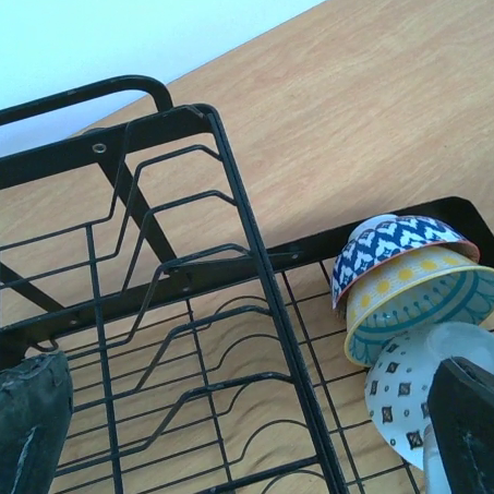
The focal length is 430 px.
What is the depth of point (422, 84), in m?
0.513
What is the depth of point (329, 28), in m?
0.574
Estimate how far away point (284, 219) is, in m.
0.440
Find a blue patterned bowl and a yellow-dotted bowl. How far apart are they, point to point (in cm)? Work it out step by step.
Blue patterned bowl: at (401, 235), depth: about 29.3 cm
Yellow-dotted bowl: at (470, 294), depth: about 33.1 cm
Difference across the image: about 8.3 cm
Depth difference = 33.1 - 29.3 = 3.8 cm
Distance = sqrt(difference across the image^2 + depth difference^2) = sqrt(8.3^2 + 3.8^2) = 9.1 cm
